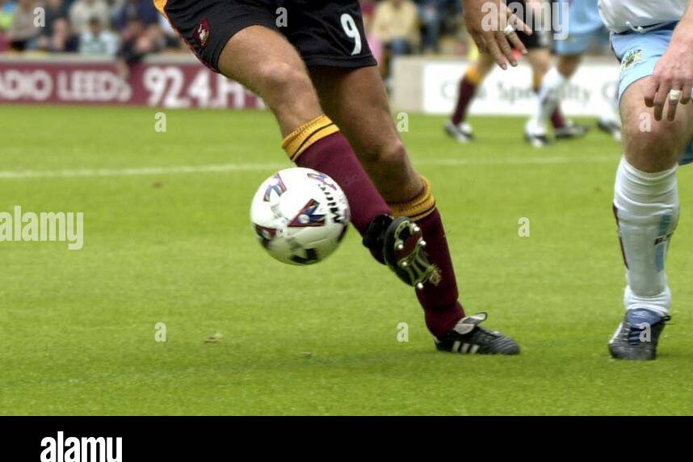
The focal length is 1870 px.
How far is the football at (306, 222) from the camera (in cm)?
550.8
